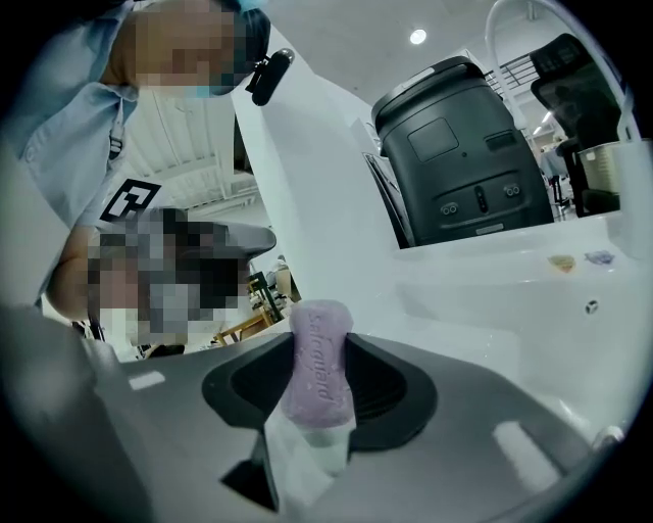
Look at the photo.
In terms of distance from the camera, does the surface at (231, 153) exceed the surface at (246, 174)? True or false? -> false
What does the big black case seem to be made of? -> It seems to be made of plastic.
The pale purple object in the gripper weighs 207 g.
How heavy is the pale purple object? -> The pale purple object weighs 207 g.
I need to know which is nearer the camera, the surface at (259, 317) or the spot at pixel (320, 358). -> the spot at pixel (320, 358)
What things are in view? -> Pale purple object, gripper, black case, office chair, white basin, person
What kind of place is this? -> It is a bright indoor room with white walls and ceiling lights.
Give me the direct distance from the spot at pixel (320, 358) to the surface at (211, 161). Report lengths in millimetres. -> 2983mm
